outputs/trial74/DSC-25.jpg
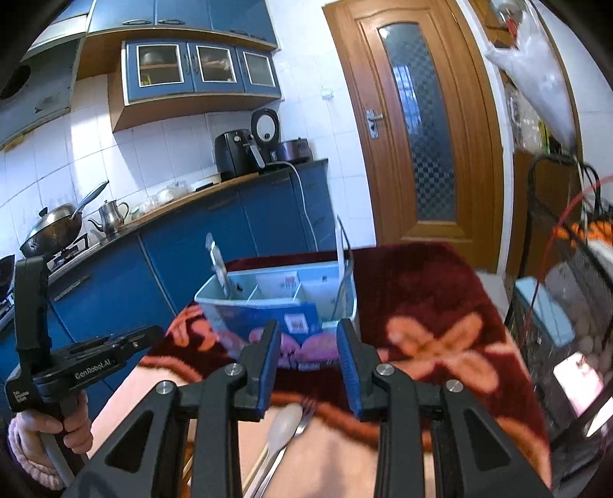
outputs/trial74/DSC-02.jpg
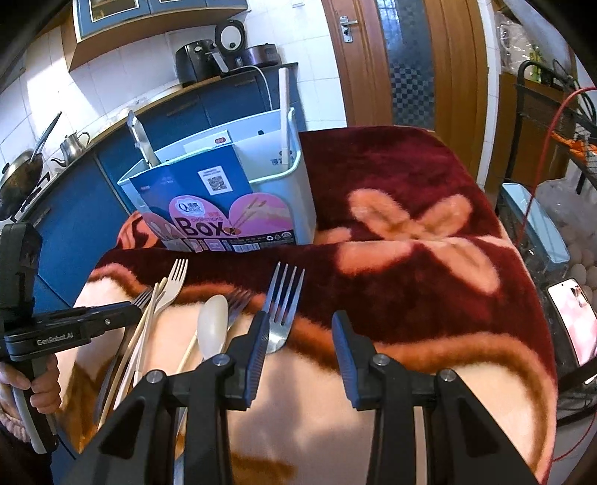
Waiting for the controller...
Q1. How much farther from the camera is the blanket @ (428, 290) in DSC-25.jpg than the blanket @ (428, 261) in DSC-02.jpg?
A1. 17.8 centimeters

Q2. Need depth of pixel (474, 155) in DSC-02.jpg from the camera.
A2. 93.9 centimeters

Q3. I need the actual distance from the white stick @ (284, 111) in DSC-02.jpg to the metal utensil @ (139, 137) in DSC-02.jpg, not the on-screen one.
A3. 17.7 centimeters

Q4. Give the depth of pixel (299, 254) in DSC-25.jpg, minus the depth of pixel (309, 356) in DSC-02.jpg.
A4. 44.3 centimeters

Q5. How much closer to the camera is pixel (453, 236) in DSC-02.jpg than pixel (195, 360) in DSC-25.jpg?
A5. 12.6 centimeters

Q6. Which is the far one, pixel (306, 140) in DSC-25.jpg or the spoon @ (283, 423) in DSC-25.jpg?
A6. Pixel (306, 140) in DSC-25.jpg

